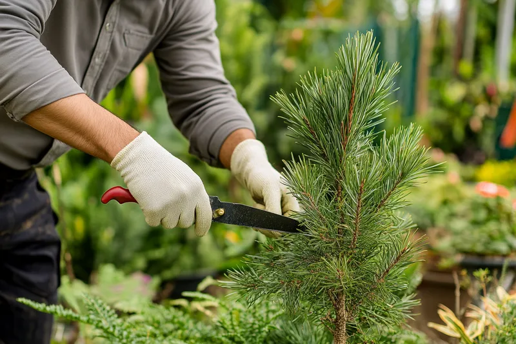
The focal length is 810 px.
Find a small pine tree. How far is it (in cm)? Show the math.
Location: (346, 202)
Endpoints: (335, 341), (358, 34)
Size in pixels = √((358 − 335)² + (341 − 34)²) = 308 px
Actual size ≈ 43.3 cm
Distance from the camera = focal length × actual size / size in pixels = 810 × 43.3 / 308 = 113.9 cm
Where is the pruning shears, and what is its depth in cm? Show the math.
Location: (226, 213)
Endpoints: (106, 192), (304, 229)
Size in pixels = √((304 − 106)² + (229 − 192)²) = 201 px
Actual size ≈ 30.0 cm
Distance from the camera = focal length × actual size / size in pixels = 810 × 30.0 / 201 = 120.9 cm
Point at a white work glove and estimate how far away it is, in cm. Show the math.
Location: (164, 186)
Endpoints: (125, 147), (208, 230)
Size in pixels = √((208 − 125)² + (230 − 147)²) = 117 px
Actual size ≈ 17.2 cm
Distance from the camera = focal length × actual size / size in pixels = 810 × 17.2 / 117 = 119.1 cm
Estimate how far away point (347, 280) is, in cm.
110.8
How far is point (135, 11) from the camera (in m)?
1.41
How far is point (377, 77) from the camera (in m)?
1.11
